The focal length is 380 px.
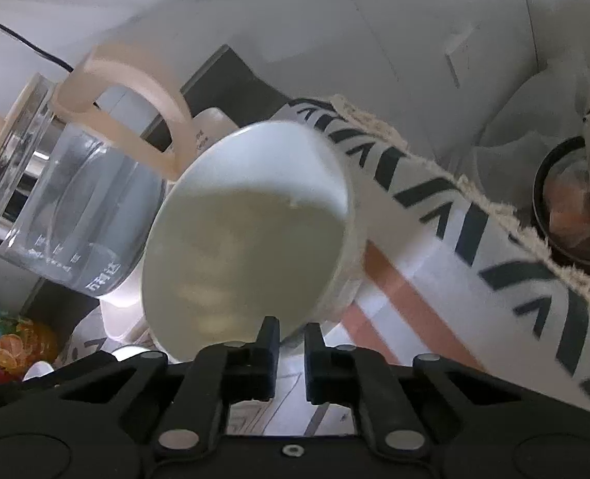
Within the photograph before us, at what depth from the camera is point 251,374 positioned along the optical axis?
0.094 meters

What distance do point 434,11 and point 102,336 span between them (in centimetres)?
62.0

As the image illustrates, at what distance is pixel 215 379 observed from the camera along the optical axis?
0.078 m

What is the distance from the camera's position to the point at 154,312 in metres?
0.204

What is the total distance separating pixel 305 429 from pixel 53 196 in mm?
220

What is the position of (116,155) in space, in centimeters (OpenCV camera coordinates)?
(-12.9, -6.1, 25.4)

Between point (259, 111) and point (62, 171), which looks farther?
point (259, 111)

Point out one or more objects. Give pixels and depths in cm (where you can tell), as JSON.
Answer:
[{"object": "patterned cloth", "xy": [488, 226], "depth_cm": 19.4}, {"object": "pale bowl", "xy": [245, 247]}]

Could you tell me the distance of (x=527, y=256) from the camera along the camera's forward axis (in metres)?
0.179

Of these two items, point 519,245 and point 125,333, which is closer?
point 519,245

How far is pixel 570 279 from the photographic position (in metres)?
0.168

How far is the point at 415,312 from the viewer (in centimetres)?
20.0

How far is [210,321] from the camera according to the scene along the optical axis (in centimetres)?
20.3

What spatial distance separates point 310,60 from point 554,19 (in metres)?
0.537

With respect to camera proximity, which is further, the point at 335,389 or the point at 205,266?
the point at 205,266

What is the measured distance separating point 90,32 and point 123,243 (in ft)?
0.724

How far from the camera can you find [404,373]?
0.087 m

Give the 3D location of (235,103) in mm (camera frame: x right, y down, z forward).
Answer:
(-63, -144, 386)
